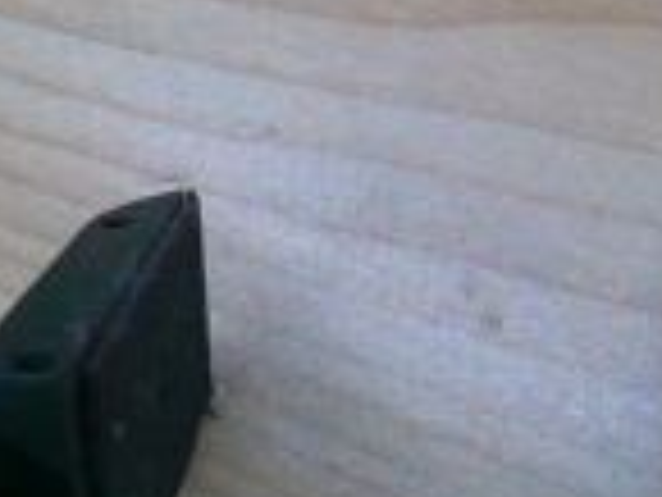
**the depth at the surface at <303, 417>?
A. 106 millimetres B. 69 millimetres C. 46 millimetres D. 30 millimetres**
A

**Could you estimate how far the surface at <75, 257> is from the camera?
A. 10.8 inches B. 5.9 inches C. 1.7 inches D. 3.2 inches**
D

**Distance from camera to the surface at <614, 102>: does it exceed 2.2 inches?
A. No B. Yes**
B

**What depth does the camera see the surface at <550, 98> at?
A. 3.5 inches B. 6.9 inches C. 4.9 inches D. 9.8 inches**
C

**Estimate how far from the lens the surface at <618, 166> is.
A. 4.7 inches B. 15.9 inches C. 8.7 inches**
A

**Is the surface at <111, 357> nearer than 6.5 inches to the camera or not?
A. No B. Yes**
B

